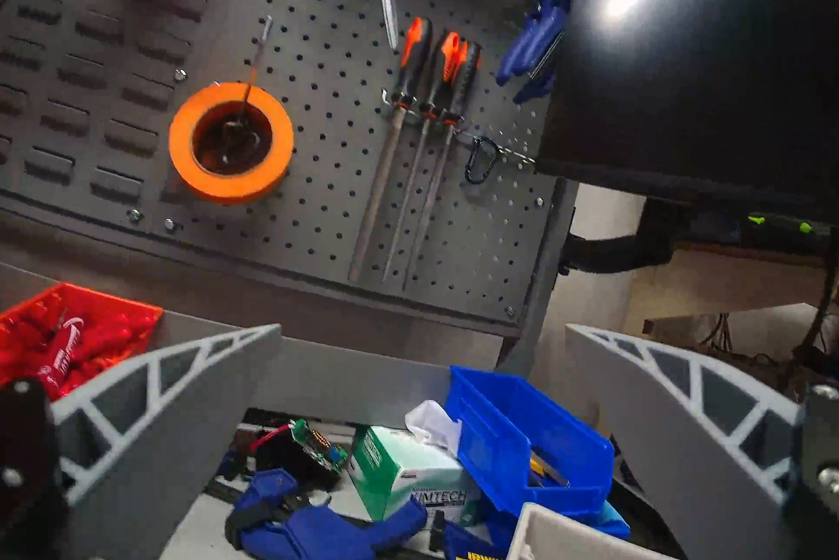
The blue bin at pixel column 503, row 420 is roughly 15.1 centimeters across.
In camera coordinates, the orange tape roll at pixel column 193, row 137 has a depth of 38.4 centimeters.
